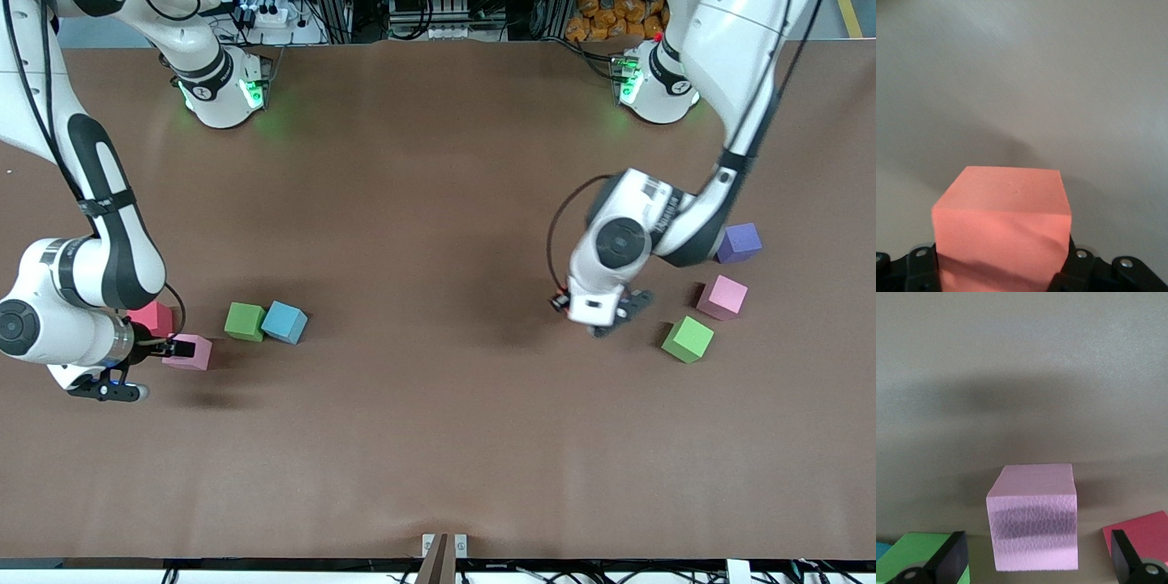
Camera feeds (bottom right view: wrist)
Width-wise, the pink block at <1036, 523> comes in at 0.058 meters.
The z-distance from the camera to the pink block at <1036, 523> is 0.162 meters.
